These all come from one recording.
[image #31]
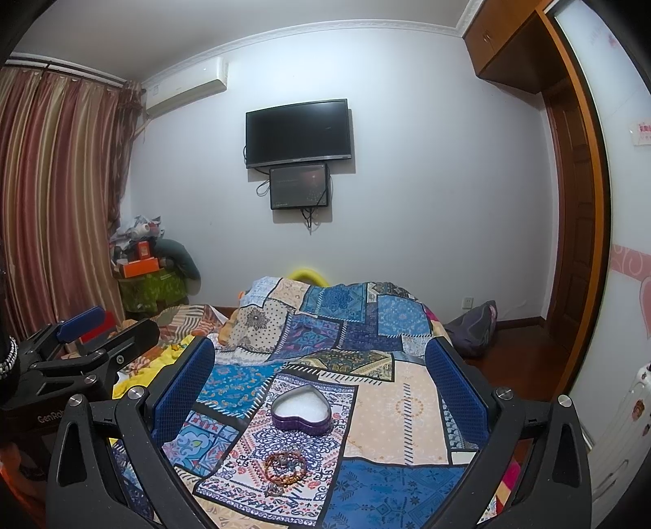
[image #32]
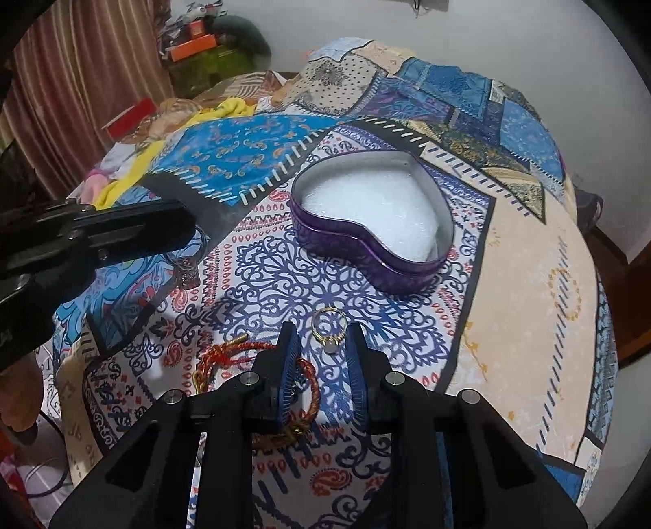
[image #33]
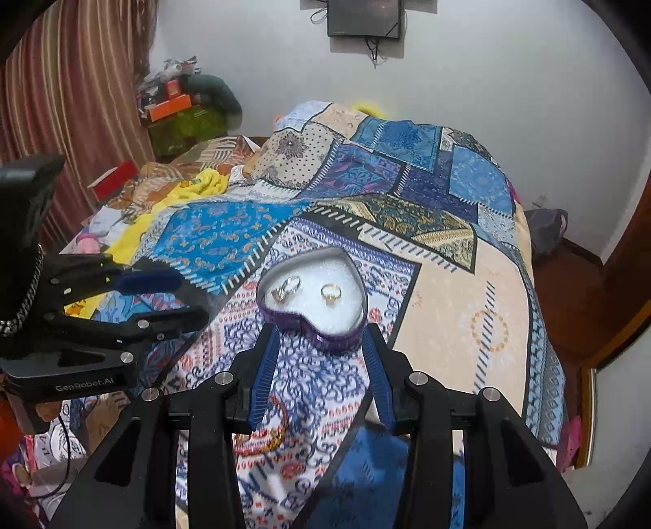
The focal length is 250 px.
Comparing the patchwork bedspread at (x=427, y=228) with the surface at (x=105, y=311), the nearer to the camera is the surface at (x=105, y=311).
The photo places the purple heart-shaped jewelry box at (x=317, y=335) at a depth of 20cm.
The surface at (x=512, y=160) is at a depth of 105cm.
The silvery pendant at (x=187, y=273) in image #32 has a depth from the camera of 10cm.
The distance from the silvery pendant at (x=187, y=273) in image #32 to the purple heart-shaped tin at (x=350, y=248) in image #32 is 9cm.
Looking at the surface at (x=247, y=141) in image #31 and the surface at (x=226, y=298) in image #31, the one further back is the surface at (x=226, y=298) in image #31.
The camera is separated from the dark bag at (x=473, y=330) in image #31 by 135cm.
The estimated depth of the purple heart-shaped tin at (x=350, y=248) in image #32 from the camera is 14cm.
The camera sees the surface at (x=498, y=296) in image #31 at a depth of 159cm.
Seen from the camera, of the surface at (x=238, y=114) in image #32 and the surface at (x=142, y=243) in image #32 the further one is the surface at (x=238, y=114) in image #32.
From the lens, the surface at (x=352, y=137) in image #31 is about 152cm away.
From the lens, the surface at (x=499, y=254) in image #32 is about 16cm away.
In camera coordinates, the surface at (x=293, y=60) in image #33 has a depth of 114cm.
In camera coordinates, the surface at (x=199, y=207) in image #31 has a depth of 181cm.
